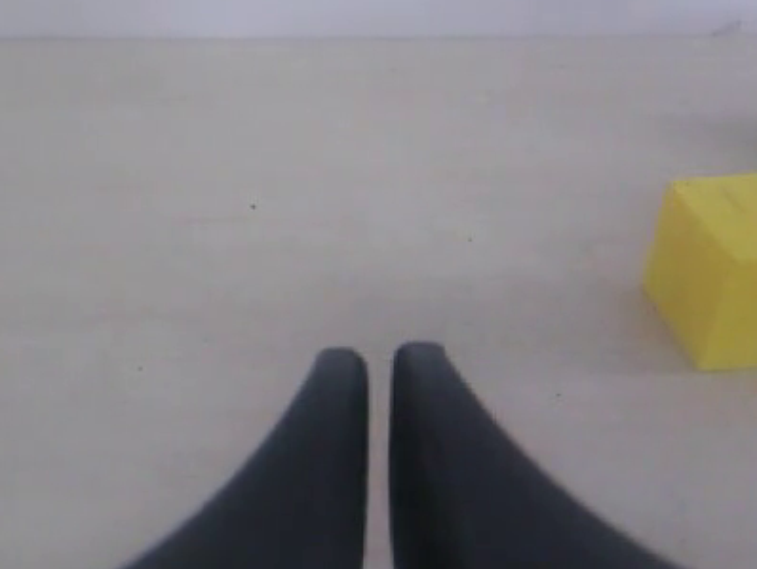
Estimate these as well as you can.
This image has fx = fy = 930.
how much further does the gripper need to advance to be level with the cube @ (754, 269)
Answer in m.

0.231 m forward.

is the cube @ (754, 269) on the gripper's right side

Yes

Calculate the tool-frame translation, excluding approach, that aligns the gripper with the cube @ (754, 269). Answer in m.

0.143 m right / 0.081 m down.

